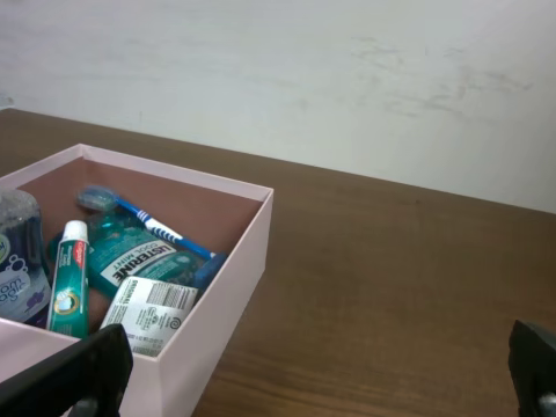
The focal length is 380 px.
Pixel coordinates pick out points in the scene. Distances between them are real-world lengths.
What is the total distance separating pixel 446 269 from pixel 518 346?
362 mm

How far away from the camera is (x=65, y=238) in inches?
12.42

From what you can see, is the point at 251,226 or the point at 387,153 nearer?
the point at 251,226

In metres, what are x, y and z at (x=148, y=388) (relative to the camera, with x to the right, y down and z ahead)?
(-0.062, 0.087, 0.187)

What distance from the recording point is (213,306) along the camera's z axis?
241 millimetres

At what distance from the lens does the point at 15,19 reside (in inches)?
24.18

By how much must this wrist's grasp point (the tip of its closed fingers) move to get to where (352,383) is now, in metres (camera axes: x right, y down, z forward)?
(0.049, 0.099, 0.186)

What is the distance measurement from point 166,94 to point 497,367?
1.912ft

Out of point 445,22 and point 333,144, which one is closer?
point 445,22

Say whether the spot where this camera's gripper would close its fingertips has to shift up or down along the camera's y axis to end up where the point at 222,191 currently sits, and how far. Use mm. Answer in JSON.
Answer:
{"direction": "up", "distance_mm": 50}

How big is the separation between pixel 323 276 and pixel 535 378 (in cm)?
31.0

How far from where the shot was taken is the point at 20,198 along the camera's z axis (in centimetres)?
26.9

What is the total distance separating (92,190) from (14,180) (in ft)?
0.23

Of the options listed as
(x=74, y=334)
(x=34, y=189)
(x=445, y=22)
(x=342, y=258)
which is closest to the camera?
(x=74, y=334)

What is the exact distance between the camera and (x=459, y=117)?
0.55 metres

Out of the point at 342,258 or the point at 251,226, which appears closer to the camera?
the point at 251,226

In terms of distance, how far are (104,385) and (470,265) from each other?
0.44 metres

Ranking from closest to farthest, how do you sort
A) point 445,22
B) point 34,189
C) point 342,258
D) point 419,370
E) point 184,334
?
point 184,334 → point 419,370 → point 34,189 → point 342,258 → point 445,22

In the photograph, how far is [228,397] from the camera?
26.4 cm

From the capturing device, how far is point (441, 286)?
1.283ft

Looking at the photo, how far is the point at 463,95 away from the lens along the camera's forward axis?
20.84 inches

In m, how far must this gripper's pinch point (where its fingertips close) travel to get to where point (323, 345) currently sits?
0.23

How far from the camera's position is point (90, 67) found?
24.72 inches

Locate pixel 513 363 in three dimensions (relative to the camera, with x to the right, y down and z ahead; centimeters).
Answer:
(5.9, 3.9, 8.8)

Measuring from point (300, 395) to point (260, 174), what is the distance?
364mm

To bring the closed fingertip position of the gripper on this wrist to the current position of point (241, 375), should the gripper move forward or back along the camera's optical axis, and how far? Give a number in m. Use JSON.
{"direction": "forward", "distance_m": 0.186}

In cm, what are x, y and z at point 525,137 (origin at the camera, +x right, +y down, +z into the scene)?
(37.7, -10.9, 53.8)
